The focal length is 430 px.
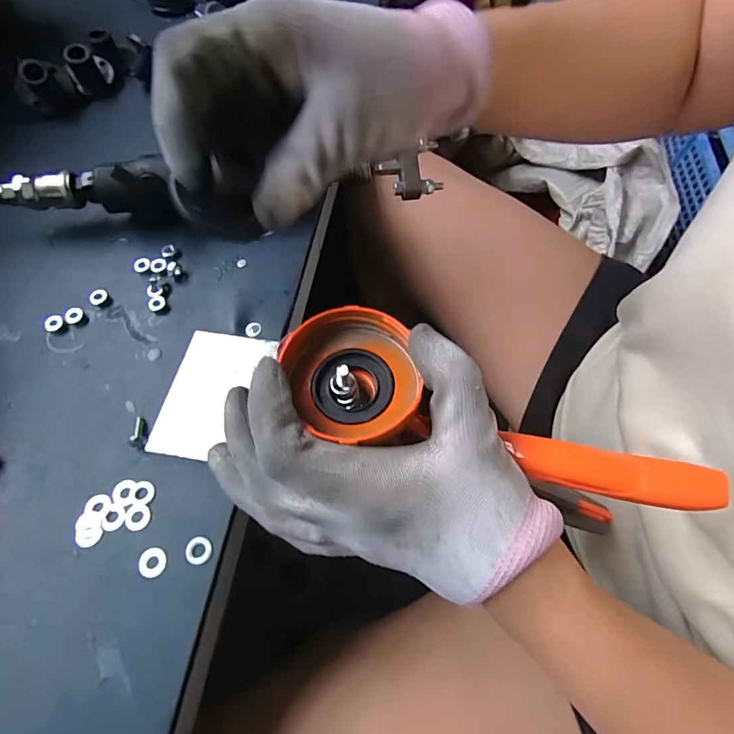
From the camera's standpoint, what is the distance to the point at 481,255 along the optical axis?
15.70 inches

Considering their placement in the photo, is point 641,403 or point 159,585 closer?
point 159,585

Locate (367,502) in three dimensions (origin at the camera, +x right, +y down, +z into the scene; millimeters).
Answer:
(0, 51, 163)

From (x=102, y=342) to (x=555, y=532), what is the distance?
0.866 ft

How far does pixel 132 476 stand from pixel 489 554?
7.03 inches

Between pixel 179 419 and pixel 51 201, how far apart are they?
0.179 m

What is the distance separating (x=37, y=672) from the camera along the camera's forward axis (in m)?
0.187

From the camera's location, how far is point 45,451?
229 millimetres

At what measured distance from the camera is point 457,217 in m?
0.403

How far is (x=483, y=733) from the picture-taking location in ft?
0.763

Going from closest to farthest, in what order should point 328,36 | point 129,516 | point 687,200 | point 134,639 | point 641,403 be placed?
1. point 328,36
2. point 134,639
3. point 129,516
4. point 641,403
5. point 687,200

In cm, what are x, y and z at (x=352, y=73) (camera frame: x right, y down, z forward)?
(-0.6, -11.5, 16.6)

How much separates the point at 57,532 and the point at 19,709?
0.225 feet

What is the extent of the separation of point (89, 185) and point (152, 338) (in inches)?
4.45

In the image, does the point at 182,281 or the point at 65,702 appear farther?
the point at 182,281

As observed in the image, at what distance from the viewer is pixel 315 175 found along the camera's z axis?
0.574 feet

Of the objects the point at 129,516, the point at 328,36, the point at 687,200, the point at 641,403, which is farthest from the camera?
the point at 687,200

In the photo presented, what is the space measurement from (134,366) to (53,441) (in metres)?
0.055

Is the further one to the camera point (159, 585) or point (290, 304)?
point (290, 304)

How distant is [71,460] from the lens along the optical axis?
0.744 ft

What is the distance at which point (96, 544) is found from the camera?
209 mm

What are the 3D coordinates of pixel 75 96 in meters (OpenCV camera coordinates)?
(-0.249, -0.231, 0.361)

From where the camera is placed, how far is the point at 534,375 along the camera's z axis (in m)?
0.396
